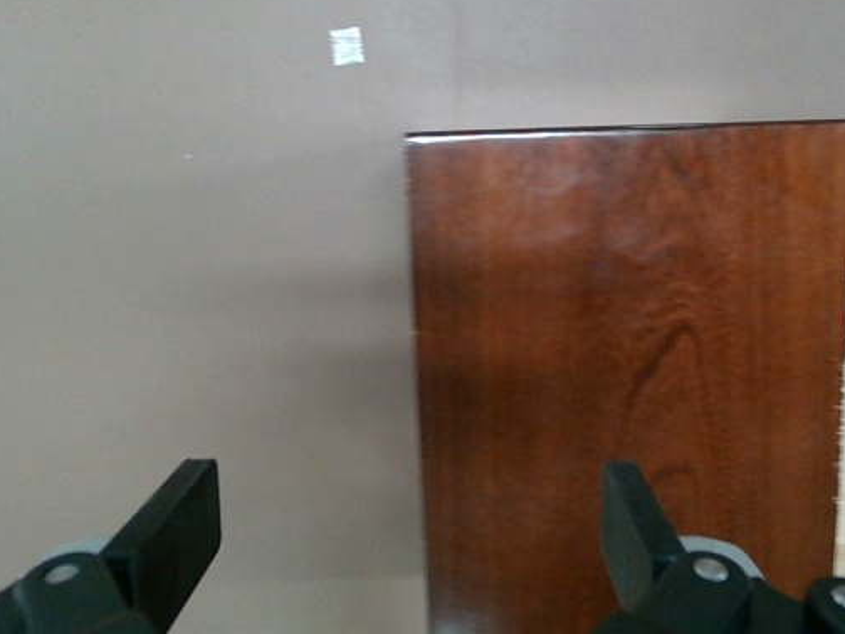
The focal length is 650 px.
Operator: Report fingertip-to-box near (634,365) range. Report lengths in millimeters. Return JSON.
Robot: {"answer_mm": 243}
